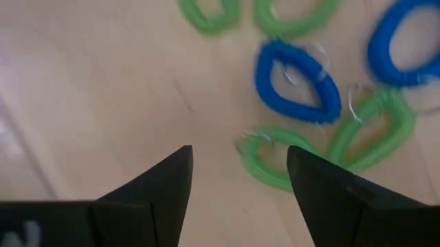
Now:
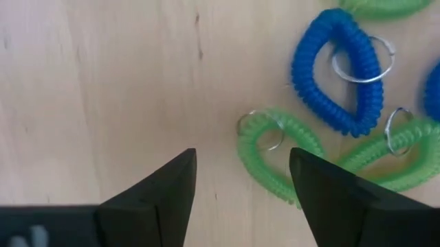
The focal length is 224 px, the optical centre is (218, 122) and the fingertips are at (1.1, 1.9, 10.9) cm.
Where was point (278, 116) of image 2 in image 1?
[264, 132]
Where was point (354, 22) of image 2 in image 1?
[287, 45]
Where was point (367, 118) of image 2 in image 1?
[332, 106]
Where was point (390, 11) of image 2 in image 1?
[308, 24]
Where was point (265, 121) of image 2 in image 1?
[254, 139]
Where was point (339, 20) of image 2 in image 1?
[275, 47]
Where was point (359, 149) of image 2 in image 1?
[340, 132]
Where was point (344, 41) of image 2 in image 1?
[286, 58]
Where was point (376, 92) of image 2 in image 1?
[327, 84]
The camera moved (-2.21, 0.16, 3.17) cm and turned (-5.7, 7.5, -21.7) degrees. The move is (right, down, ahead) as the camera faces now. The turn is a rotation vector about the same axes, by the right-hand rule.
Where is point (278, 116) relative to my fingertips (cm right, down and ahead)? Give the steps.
Same point in image 1: (264, 132)
Lens distortion: small
With the camera's turn undone = (264, 132) rotated by (5.7, -7.5, 21.7) degrees = (232, 121)
Disparity in x = 232 - 278 = -46 px
Pixels from centre = 232 - 218 = 14 px
Depth = (focal length · move right - pixels from centre · move ahead) / disparity = (224 · (-2.21) - 14 · 3.17) / (-46) = (-495.04 - 44.38) / (-46) = -539.42 / (-46) = 11.7 cm
Right of the camera = (x - centre x) · depth / focal length = (278 - 218) · 11.7 / 224 = 3.1 cm
Down from the camera = (y - centre y) · depth / focal length = (116 - 122) · 11.7 / 224 = -0.3 cm
From the fingertips = (right, down, depth) - fingertips = (3.1, -0.3, 11.7) - (1.1, 1.9, 10.9) = (2.0, -2.2, 0.8) cm
Between the fingers? no
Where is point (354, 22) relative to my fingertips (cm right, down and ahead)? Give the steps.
Same point in image 1: (287, 45)
Lens distortion: small
With the camera's turn undone = (287, 45) rotated by (5.7, -7.5, 21.7) degrees = (286, 49)
Disparity in x = 286 - 354 = -68 px
Pixels from centre = 286 - 218 = 68 px
Depth = (focal length · move right - pixels from centre · move ahead) / disparity = (224 · (-2.21) - 68 · 3.17) / (-68) = (-495.04 - 215.56) / (-68) = -710.6 / (-68) = 10.5 cm
Right of the camera ≈ 6.5 cm
Down from the camera ≈ -4.8 cm
From the fingertips = (right, down, depth) - fingertips = (6.5, -4.8, 10.5) - (1.1, 1.9, 10.9) = (5.4, -6.7, -0.4) cm
Between the fingers? no
